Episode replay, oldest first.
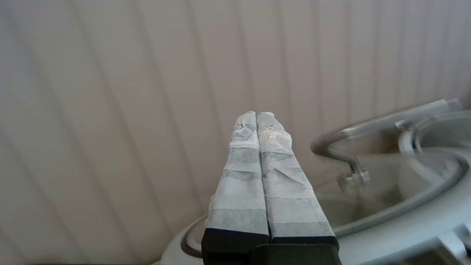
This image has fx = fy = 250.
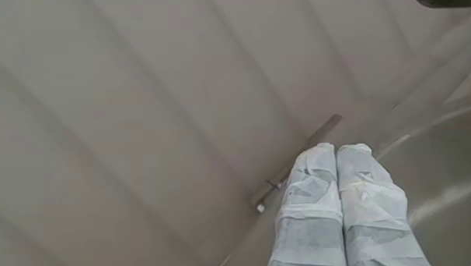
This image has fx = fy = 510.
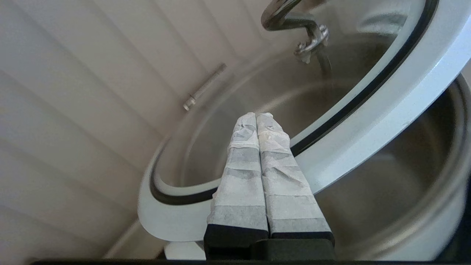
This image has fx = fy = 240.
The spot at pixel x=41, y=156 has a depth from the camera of 366 millimetres.
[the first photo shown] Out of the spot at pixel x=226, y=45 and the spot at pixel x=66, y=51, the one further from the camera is the spot at pixel x=226, y=45.
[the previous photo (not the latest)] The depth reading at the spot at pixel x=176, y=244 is 452 millimetres.
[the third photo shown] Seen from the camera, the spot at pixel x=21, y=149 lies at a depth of 349 millimetres.
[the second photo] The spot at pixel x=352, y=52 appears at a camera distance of 504 millimetres.
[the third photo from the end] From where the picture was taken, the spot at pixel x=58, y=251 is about 435 millimetres away.
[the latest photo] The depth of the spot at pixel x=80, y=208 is 415 millimetres.
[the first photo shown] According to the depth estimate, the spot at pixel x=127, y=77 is 388 millimetres from the camera.
